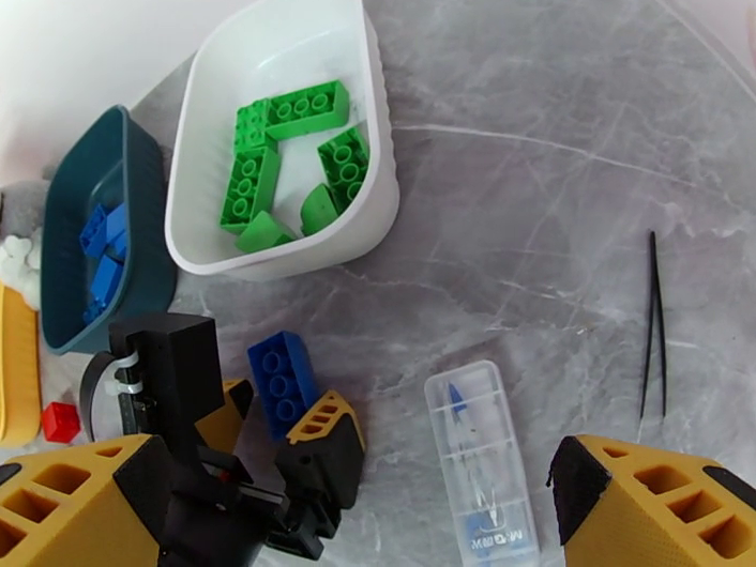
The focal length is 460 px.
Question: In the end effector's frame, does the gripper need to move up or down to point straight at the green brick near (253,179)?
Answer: Down.

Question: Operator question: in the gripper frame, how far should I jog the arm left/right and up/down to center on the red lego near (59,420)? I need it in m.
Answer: Left: 0.307 m, down: 0.237 m.

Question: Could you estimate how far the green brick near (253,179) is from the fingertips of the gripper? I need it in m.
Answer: 0.277 m.

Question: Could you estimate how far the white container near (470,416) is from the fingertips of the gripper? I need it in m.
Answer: 0.145 m.

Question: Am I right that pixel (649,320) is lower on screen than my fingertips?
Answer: No.

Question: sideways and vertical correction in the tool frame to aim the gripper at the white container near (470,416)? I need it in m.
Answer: Right: 0.056 m, down: 0.094 m.

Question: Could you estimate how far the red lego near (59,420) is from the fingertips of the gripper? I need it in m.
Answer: 0.425 m.

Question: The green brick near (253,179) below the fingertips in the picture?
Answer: No.

